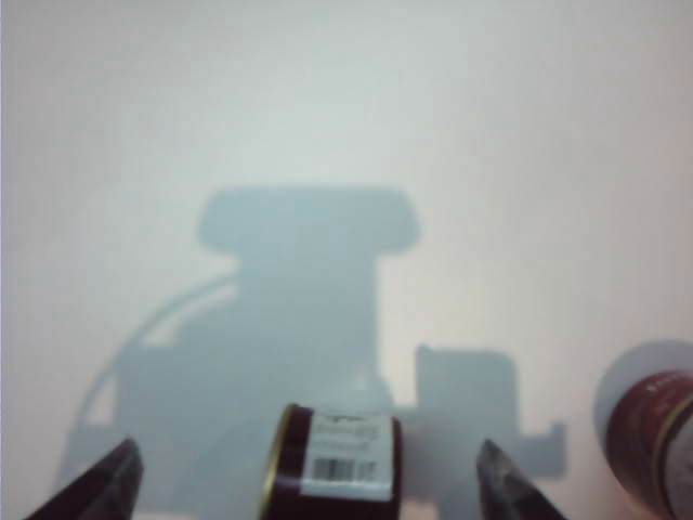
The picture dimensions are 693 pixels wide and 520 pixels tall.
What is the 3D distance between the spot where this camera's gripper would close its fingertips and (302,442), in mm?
45

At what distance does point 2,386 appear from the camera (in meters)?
0.194

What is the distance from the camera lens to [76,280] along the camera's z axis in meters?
0.197

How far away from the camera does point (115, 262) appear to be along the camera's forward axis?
0.197 metres

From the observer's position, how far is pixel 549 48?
196 millimetres

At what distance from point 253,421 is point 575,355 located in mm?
123

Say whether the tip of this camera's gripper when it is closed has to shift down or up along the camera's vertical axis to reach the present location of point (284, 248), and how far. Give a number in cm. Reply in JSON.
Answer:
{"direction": "up", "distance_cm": 4.3}

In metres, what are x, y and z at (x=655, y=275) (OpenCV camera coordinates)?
(0.112, 0.005, 0.185)

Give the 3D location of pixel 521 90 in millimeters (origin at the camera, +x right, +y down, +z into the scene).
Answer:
(65, -68, 195)

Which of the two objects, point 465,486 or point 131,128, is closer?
point 465,486

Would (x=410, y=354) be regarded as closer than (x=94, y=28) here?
Yes

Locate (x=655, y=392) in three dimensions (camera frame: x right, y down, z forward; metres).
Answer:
(0.099, 0.043, 0.163)

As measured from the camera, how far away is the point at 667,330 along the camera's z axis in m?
0.183

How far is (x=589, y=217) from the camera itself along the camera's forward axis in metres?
0.189

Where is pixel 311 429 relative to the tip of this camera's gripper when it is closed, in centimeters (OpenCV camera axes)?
(-0.4, 1.1, 4.7)

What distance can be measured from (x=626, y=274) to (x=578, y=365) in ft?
0.127

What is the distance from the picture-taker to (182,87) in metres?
0.203

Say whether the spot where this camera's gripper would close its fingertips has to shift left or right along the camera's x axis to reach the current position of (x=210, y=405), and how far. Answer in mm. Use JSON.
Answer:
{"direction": "left", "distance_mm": 46}

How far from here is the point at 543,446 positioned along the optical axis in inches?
7.14

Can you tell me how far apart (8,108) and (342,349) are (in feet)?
0.566

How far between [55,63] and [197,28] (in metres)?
0.062

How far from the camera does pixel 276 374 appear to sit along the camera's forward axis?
189 mm

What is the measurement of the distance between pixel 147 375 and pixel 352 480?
10.0cm

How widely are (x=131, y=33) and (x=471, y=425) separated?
0.687ft
